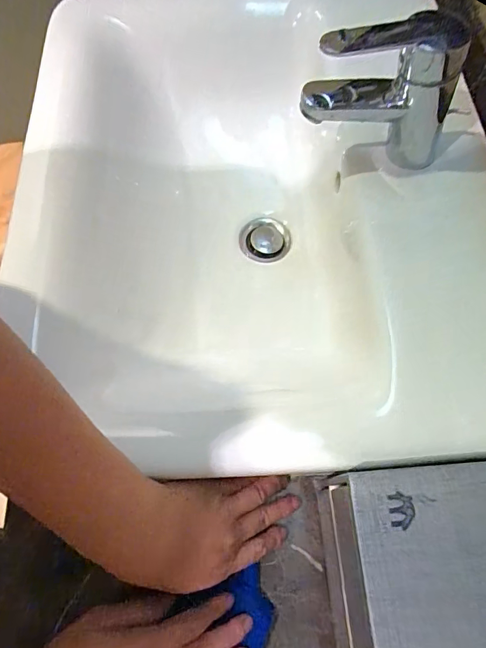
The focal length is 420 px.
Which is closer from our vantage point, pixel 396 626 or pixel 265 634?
pixel 396 626

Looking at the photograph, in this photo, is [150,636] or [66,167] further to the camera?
[66,167]

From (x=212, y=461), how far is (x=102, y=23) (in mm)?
547

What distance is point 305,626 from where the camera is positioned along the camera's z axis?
0.334 m

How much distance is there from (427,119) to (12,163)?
0.804 meters

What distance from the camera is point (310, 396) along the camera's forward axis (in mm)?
336

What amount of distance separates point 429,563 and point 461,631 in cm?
3.4

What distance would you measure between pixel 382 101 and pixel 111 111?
522 millimetres

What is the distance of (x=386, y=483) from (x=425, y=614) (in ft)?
0.225

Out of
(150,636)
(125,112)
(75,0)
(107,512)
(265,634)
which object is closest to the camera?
(107,512)

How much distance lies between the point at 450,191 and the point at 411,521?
0.306 metres

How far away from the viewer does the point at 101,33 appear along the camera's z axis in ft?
1.808

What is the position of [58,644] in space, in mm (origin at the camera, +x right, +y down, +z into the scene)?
(-123, 213, 282)

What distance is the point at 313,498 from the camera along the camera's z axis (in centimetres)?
36.7

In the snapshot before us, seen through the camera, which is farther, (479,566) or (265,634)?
(265,634)

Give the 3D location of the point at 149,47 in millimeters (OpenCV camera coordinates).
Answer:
(-120, -357, 548)

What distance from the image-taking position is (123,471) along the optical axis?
0.262 meters

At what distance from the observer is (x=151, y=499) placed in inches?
10.52

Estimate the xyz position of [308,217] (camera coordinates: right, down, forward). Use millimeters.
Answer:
(77, -125, 496)

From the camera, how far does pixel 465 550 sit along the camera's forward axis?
0.787 feet

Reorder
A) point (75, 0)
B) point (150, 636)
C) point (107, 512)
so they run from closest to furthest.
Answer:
1. point (107, 512)
2. point (150, 636)
3. point (75, 0)

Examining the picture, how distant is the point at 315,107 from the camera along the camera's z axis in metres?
0.349

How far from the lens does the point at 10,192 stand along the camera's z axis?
84.3 cm
